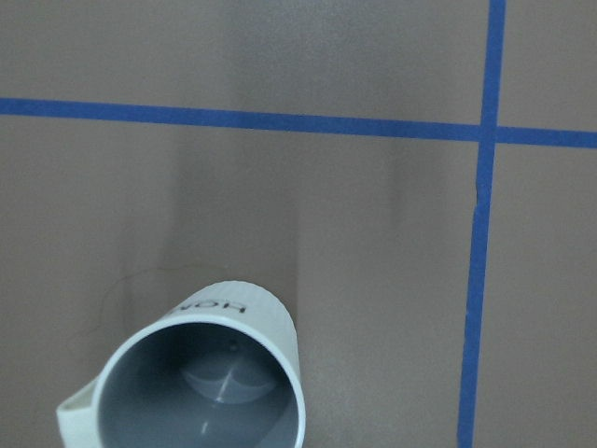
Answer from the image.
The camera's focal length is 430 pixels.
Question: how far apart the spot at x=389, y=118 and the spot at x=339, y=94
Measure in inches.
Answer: 1.3 in

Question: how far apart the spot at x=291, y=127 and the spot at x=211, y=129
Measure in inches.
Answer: 1.9 in

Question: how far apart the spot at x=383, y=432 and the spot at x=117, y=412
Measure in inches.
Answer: 6.5 in

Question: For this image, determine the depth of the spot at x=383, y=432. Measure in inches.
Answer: 10.7 in

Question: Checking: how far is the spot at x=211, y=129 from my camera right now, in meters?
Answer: 0.262 m

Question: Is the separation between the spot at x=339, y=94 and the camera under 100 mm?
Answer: no

